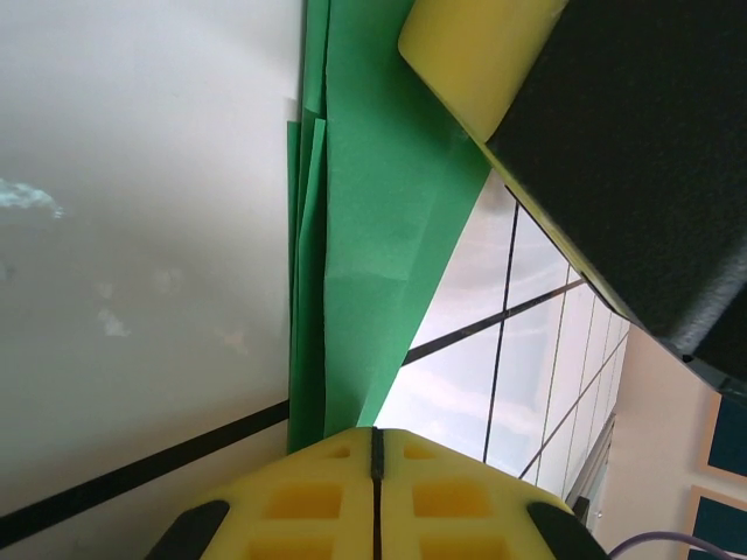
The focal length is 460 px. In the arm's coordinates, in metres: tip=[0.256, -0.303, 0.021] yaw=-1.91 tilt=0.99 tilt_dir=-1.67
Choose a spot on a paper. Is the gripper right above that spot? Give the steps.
Paper: pixel (374, 233)
Going straight down, the gripper lands at: (342, 436)
Error right in the picture: about 0.009 m
Error up in the picture: about 0.043 m
Picture right, in the arm's axes = (cos(yaw), sin(yaw)) = (cos(-1.91), sin(-1.91)) = (-0.333, -0.943)
Picture up, in the arm's axes = (-sin(yaw), cos(yaw)) = (0.943, -0.333)
Move = error right * picture right + error up * picture up = 0.009 * (-0.333, -0.943) + 0.043 * (0.943, -0.333) = (0.038, -0.023) m
New position = tip + move = (0.256, -0.303) + (0.038, -0.023) = (0.294, -0.326) m
Length of the move = sqrt(0.038^2 + (-0.023)^2) = 0.044 m
Lined up (within 0.02 m)? 0.044 >= 0.02, so no
